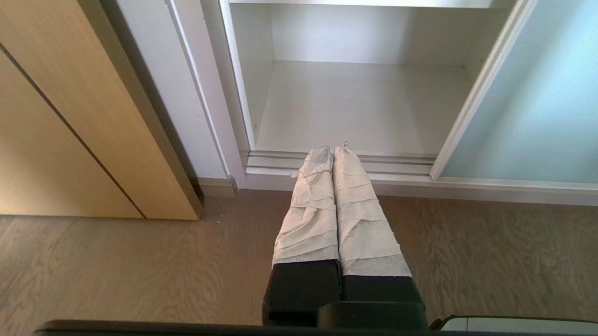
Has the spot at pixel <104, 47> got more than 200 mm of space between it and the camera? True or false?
true
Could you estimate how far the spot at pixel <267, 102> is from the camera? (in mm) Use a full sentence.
The camera is separated from the spot at pixel <267, 102> by 1040 mm.
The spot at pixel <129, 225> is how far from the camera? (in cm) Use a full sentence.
The camera is separated from the spot at pixel <129, 225> by 81.6 cm.
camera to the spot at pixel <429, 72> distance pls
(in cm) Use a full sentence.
The camera sees the spot at pixel <429, 72> at a depth of 115.1 cm.
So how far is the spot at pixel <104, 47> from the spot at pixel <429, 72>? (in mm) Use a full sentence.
The spot at pixel <429, 72> lies at a distance from the spot at pixel <104, 47> of about 1080 mm.
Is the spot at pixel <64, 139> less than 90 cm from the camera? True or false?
true
